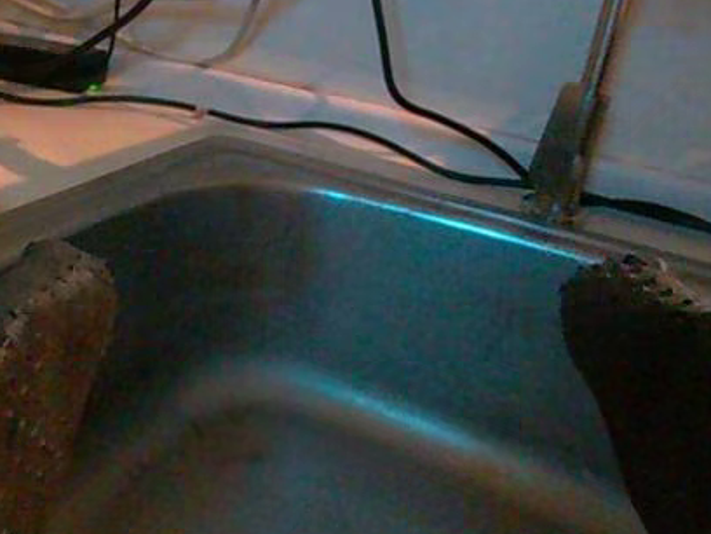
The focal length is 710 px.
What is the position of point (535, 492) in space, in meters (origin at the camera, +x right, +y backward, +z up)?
(0.117, -0.484, -0.148)

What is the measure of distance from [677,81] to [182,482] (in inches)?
16.43

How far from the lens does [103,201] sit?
40.2cm

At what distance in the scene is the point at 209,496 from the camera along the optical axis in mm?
442

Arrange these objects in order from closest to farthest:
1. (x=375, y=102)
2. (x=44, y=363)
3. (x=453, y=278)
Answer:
(x=44, y=363), (x=453, y=278), (x=375, y=102)

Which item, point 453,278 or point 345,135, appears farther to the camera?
point 345,135

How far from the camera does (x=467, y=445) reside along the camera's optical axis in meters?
0.50

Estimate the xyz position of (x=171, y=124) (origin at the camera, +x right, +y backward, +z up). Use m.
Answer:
(-0.149, -0.548, 0.115)

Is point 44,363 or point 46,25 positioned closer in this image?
point 44,363

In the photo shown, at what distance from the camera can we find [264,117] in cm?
58.0

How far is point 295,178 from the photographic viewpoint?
491 millimetres

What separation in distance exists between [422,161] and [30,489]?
0.49m

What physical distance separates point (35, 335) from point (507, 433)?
1.495ft

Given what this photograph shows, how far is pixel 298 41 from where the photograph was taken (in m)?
0.55

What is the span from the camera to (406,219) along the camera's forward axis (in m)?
0.48

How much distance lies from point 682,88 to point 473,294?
0.645 ft

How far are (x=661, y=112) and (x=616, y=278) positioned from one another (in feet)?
1.47

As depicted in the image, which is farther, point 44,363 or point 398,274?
point 398,274

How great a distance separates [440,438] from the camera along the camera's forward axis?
50.5cm

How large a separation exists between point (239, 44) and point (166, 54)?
77mm

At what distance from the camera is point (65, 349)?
0.08 metres

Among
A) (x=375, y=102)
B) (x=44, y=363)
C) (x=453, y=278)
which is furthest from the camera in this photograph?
(x=375, y=102)

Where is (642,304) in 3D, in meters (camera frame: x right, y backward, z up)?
(0.034, -0.088, -0.004)
